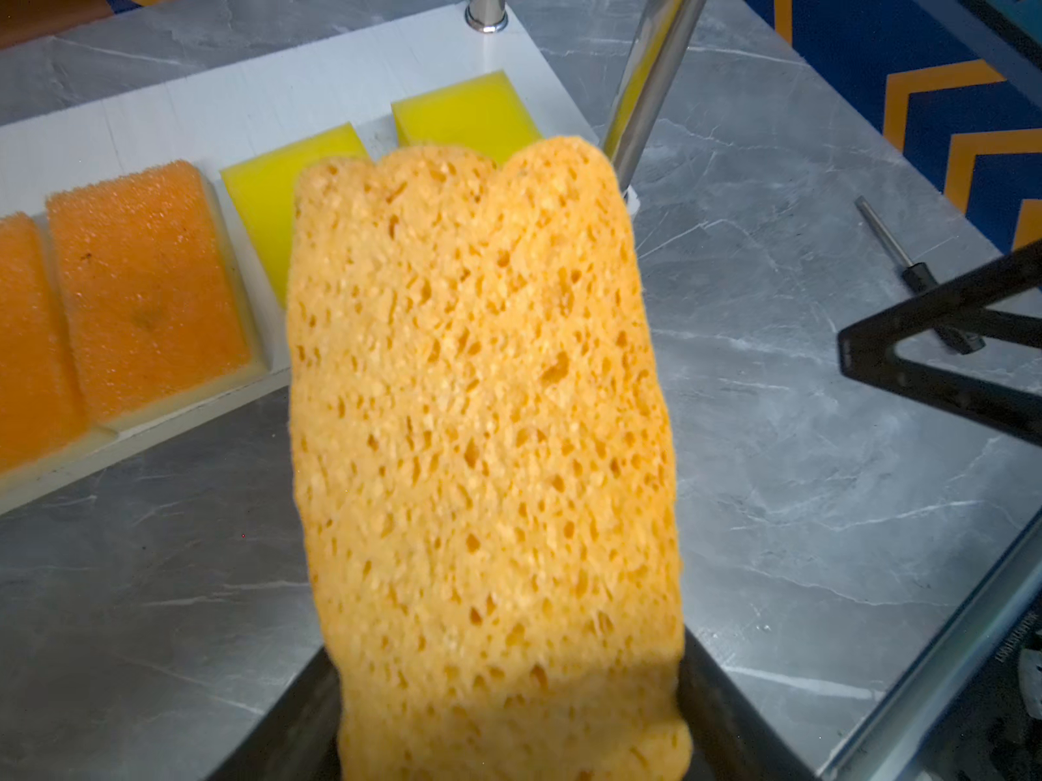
Q1. Figure out the length of the orange-topped sponge @ column 165, row 340. Reply in plain English.
A1. It's about 0.117m long.

Q2. How far does the orange-topped sponge @ column 165, row 340 lie from the point of view of this shot? Reply in plain English.
A2. 0.198m.

